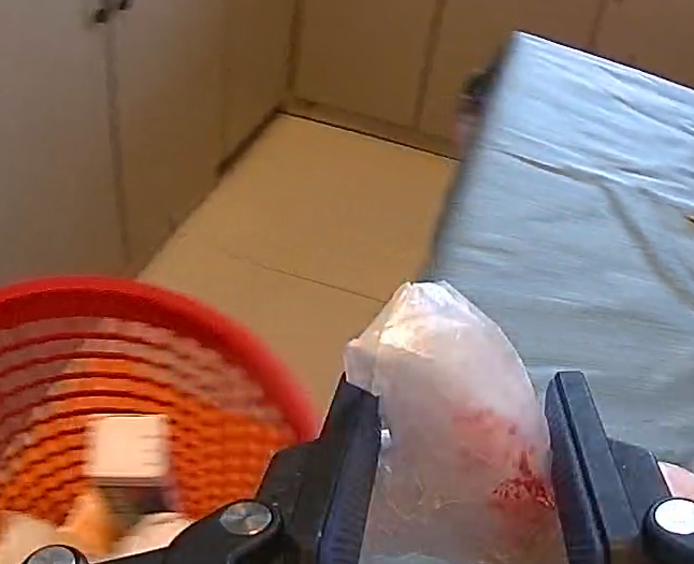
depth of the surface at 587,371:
11 in.
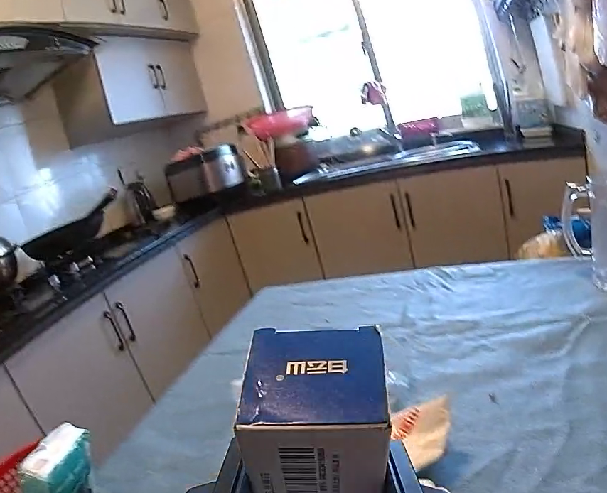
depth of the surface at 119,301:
48 in.
